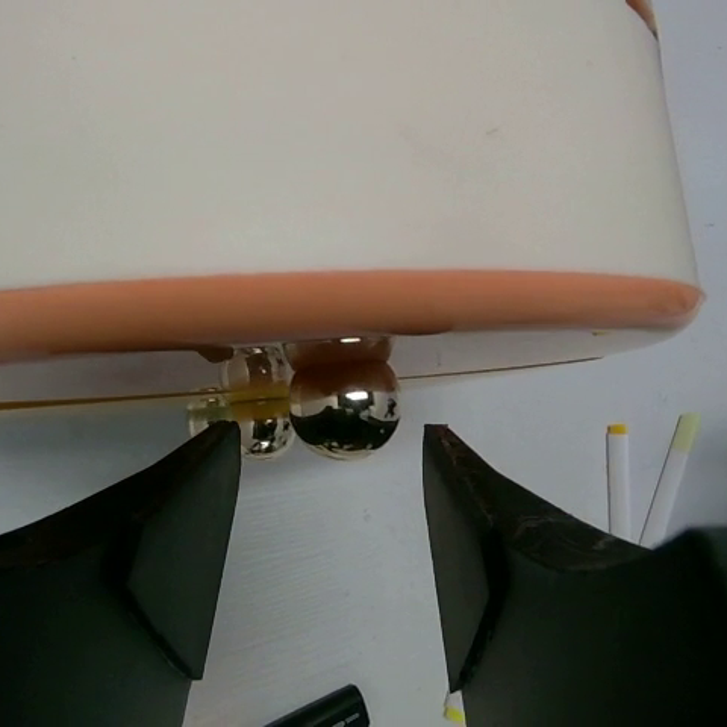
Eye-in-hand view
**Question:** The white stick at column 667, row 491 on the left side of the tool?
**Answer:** Nope.

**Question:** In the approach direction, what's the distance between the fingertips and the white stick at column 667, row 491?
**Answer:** About 124 mm.

